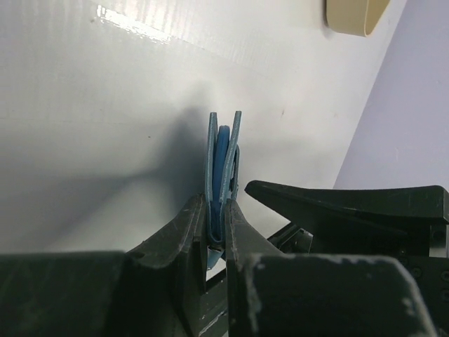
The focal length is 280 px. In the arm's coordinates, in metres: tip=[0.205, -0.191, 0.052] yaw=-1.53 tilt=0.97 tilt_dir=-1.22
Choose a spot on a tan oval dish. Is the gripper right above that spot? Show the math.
Tan oval dish: at (349, 17)
Going straight down, the gripper lands at: (160, 170)
Offset right in the picture ~ 0.229 m
Offset up in the picture ~ 0.065 m
Picture right, in the arm's axes = (cos(yaw), sin(yaw)) = (cos(-1.53), sin(-1.53)) = (0.041, -0.999)
Picture up, in the arm's axes = (-sin(yaw), cos(yaw)) = (0.999, 0.041)
Move = offset right * picture right + offset up * picture up = 0.229 * (0.041, -0.999) + 0.065 * (0.999, 0.041) = (0.074, -0.226) m
Target = tip + move = (0.205, -0.191) + (0.074, -0.226) = (0.279, -0.417) m
Length of the move = sqrt(0.074**2 + (-0.226)**2) = 0.238 m
Lined up (within 0.02 m)? 0.238 >= 0.02, so no
